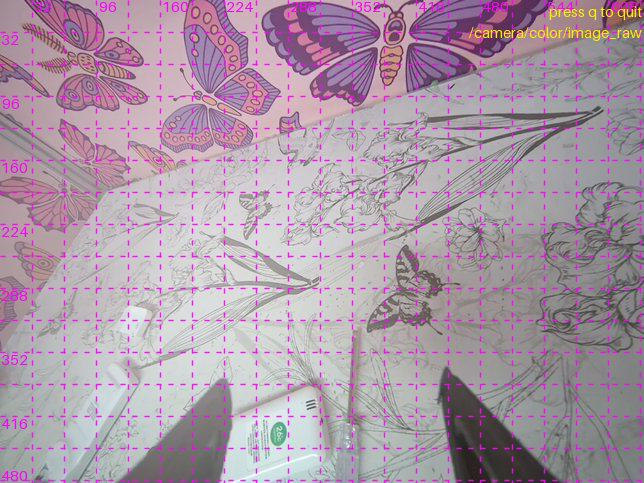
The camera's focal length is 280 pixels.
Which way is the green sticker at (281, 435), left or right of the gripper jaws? left
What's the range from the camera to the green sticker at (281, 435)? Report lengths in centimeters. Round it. 23
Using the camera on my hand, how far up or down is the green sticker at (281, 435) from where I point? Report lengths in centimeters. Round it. down 16
